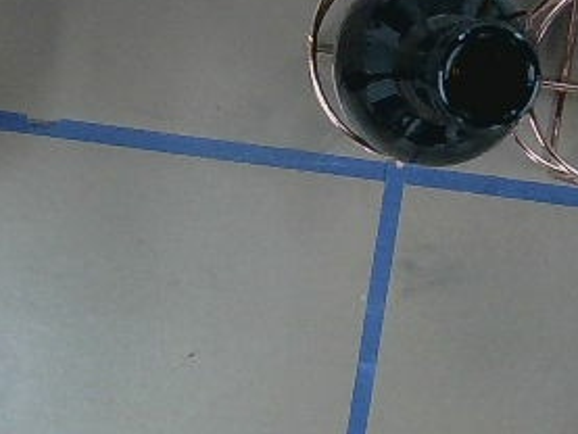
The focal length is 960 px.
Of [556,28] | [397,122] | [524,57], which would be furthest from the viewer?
[556,28]

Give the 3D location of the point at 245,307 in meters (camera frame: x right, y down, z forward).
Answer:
(-0.023, 0.048, 0.507)

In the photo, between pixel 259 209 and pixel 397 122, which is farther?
pixel 259 209

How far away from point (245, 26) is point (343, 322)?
0.529 feet

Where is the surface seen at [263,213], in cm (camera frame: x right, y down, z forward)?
(-1.3, -0.2, 50.1)

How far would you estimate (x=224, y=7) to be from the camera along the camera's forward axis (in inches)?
19.27

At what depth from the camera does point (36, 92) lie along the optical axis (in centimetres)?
49.7

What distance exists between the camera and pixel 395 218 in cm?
50.0

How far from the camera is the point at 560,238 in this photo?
49.9cm

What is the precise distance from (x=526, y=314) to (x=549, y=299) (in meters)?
0.014

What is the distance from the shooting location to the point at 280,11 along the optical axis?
19.25 inches

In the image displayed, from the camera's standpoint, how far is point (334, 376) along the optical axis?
510 millimetres

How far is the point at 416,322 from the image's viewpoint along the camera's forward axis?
1.659ft

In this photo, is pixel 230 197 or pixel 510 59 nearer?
pixel 510 59

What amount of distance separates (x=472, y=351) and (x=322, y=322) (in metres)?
0.081

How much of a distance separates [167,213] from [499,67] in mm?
290

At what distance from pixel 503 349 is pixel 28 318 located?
251 mm

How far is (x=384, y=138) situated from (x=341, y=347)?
199mm

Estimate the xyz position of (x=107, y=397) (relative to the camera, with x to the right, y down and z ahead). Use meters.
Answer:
(-0.096, 0.096, 0.514)

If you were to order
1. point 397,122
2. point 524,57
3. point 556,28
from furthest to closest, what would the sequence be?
point 556,28, point 397,122, point 524,57

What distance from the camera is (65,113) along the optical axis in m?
0.498

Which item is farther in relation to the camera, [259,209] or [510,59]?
[259,209]

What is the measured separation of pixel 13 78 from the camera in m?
0.497
